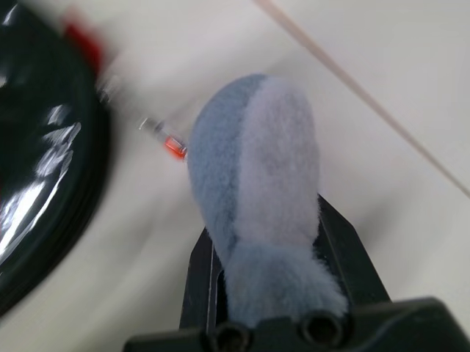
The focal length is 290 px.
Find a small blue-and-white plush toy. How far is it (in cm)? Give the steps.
Pixel: (253, 163)
Edge pixels: (202, 213), (316, 191)
Apparent size = √((316 − 202)² + (213 − 191)²) = 116 px
Actual size ≈ 2.7 cm
Distance from the camera = focal length × actual size / apparent size = 290 × 2.7 / 116 = 6.8 cm
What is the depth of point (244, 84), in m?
0.075
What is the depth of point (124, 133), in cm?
12.3
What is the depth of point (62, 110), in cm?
11.4
